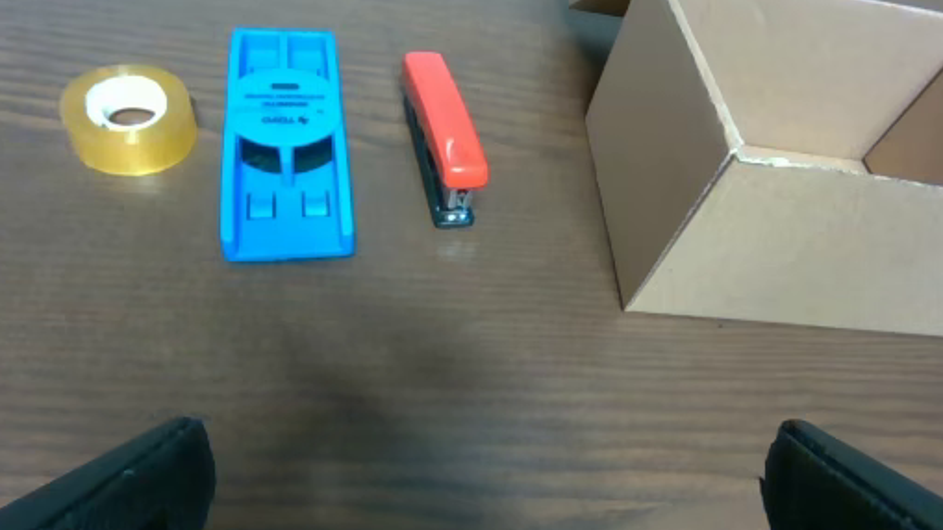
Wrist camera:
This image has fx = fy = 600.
end effector lateral offset to the yellow tape roll: 150 mm left
the blue magnetic whiteboard duster side relative to gripper (left/right): left
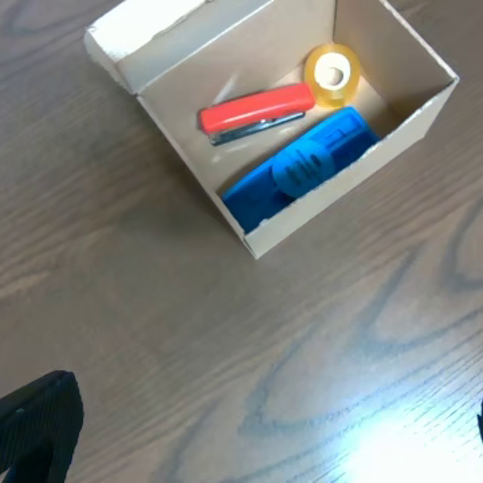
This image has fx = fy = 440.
end effector lateral offset to the blue magnetic whiteboard duster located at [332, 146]: 47 mm right
the tape roll side relative to gripper (left/right): right
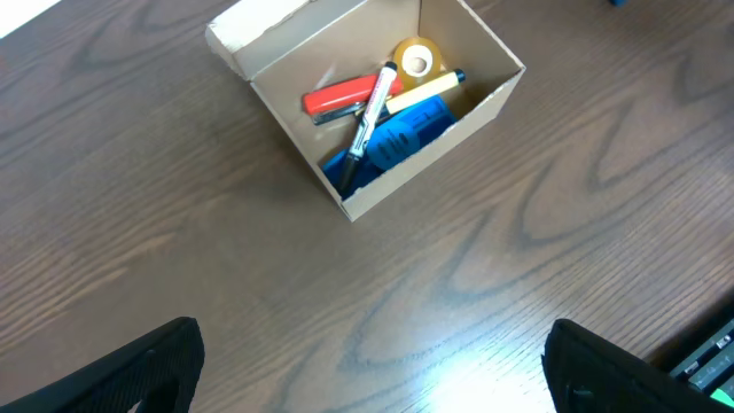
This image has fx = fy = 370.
end effector lateral offset to the blue magnetic whiteboard duster located at [421, 122]: 52 mm right
the tape roll side relative to gripper (left/right): right
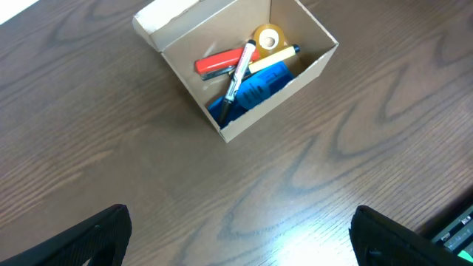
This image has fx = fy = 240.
end effector lateral offset to the tape roll: 53 mm right
